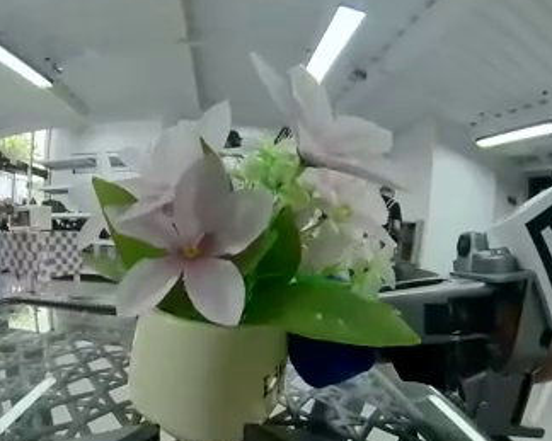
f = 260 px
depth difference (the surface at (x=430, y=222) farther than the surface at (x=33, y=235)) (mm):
2052
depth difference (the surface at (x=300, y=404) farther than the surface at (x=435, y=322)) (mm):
51
